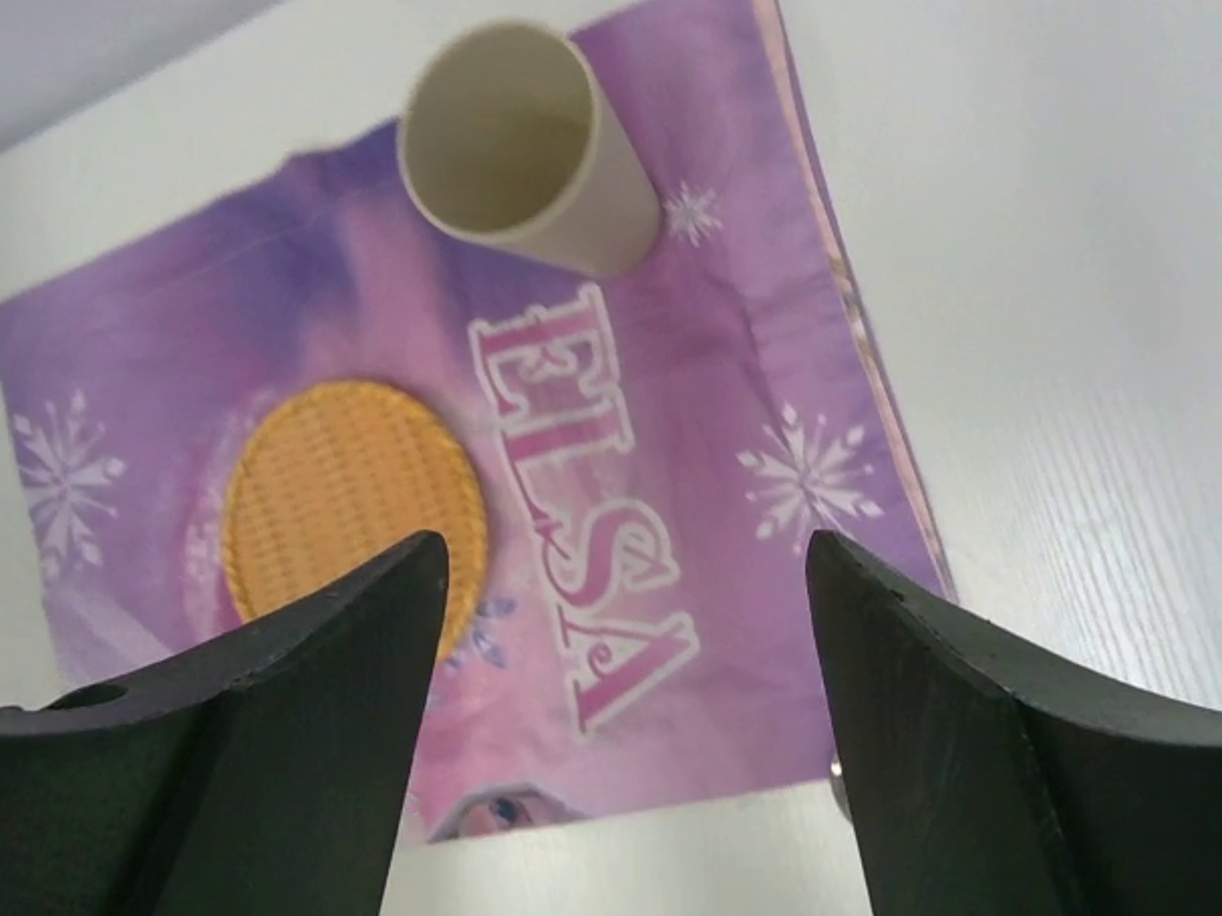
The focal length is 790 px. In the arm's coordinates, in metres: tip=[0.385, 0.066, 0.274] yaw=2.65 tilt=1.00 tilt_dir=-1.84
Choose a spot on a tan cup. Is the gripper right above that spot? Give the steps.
Tan cup: pixel (528, 141)
Spot straight below the gripper: (795, 526)
Gap right in the picture ≈ -0.117 m
Gap up in the picture ≈ 0.182 m
Picture right, in the arm's axes = (cos(yaw), sin(yaw)) = (cos(2.65), sin(2.65)) = (-0.882, 0.472)
Picture up, in the arm's axes = (-sin(yaw), cos(yaw)) = (-0.472, -0.882)
Move = gap right × picture right + gap up × picture up = -0.117 × (-0.882, 0.472) + 0.182 × (-0.472, -0.882) = (0.017, -0.216) m
Target = tip + move = (0.385, 0.066) + (0.017, -0.216) = (0.402, -0.150) m
Distance to move = √(0.017² + (-0.216)²) = 0.217 m
Lined up (within 0.02 m)? 0.217 ≥ 0.02, so no
